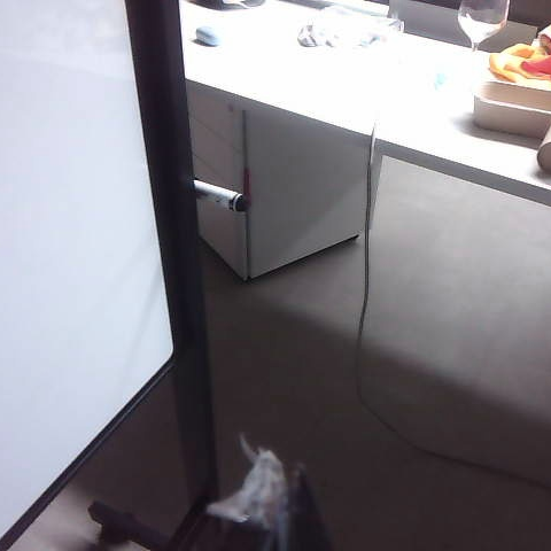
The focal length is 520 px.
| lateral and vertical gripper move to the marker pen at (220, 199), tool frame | Left: 3.7 inches, down: 3.3 inches. |
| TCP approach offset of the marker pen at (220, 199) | 14.6 inches. |
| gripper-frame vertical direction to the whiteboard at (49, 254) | Down. |
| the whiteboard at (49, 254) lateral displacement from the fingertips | Left: 7.2 inches. |
